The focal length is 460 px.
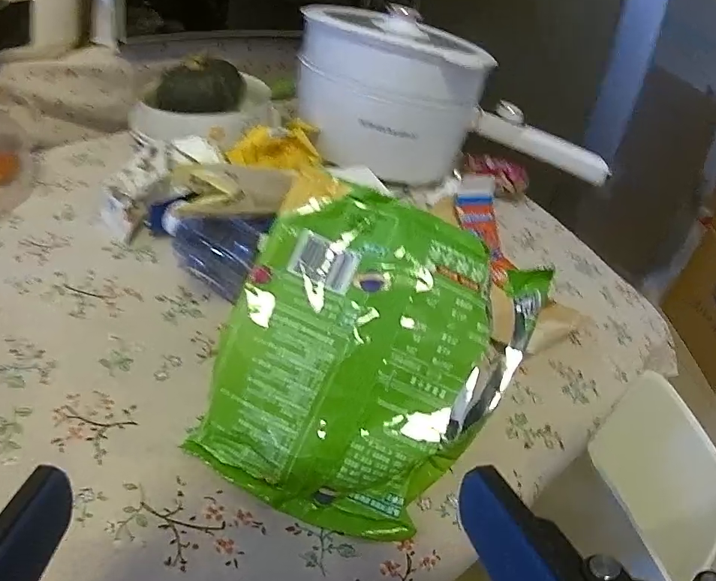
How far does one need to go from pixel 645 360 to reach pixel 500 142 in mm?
315

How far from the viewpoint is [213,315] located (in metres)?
0.326

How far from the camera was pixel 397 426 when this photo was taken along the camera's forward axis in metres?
0.225

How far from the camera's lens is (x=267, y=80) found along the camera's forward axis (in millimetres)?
643

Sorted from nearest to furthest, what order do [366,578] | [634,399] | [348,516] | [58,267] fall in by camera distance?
[366,578] → [348,516] → [58,267] → [634,399]

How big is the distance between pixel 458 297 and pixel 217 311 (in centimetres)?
18.4

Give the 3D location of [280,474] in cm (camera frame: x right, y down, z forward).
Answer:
(-3.8, 9.6, 22.4)

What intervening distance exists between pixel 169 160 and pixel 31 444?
0.270 metres

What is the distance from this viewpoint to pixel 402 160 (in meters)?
0.509

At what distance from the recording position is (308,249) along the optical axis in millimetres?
237

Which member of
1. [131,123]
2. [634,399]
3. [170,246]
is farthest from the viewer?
[634,399]

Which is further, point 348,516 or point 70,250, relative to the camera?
point 70,250

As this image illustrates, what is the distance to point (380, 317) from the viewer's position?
0.230 meters

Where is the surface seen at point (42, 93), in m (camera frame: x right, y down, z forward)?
(-0.393, -0.277, 0.461)

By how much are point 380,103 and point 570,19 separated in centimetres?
42.2

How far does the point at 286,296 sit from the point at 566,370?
10.62 inches

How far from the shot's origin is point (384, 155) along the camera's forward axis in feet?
1.649

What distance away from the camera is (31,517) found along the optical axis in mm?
69

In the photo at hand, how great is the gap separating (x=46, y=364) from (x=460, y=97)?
474 millimetres

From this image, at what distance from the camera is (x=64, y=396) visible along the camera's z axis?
241 millimetres

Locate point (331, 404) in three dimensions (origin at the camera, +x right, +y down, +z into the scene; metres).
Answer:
(-0.013, 0.056, 0.224)

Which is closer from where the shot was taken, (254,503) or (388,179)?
(254,503)

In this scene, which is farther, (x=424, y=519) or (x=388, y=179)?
(x=388, y=179)
